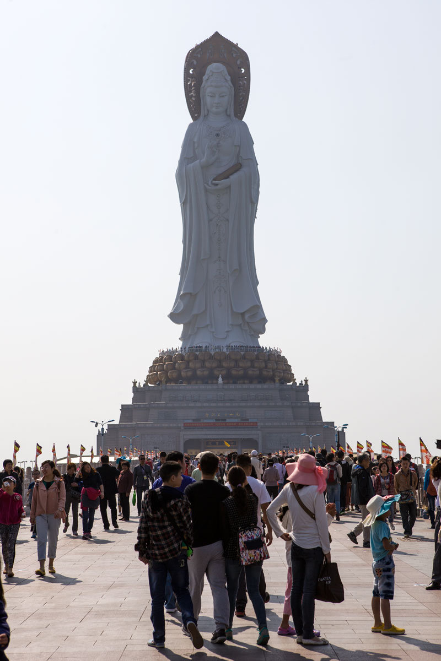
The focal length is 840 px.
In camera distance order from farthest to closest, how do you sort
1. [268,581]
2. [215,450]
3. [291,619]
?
[215,450]
[268,581]
[291,619]

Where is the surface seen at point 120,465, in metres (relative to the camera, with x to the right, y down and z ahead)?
(-1.91, 2.58, 16.16)

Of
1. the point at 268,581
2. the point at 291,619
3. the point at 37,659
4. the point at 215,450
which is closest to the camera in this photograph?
the point at 37,659

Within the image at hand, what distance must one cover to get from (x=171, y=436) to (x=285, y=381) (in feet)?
27.7

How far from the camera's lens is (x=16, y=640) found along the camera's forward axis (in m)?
6.07

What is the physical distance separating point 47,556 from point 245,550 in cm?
553

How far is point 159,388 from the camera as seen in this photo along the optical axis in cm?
4459

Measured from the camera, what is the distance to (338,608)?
7211 mm

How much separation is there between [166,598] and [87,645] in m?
1.60

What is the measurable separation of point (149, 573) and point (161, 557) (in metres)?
0.29

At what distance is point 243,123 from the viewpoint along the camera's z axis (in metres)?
45.6

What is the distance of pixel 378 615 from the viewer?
633 cm

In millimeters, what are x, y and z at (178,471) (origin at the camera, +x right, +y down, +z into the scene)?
(-307, 1039, 6215)

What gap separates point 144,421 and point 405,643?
37609 mm

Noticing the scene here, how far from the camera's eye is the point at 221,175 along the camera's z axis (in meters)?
43.9

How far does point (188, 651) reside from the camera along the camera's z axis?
18.9 ft

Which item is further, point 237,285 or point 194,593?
point 237,285

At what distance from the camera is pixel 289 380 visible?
46469 mm

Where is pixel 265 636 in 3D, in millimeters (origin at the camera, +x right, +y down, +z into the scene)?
(316, 2155, 5930)

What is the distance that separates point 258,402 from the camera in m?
41.8

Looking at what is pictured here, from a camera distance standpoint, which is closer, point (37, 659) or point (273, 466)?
point (37, 659)

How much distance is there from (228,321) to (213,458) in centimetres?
3821

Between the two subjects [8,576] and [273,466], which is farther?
[273,466]
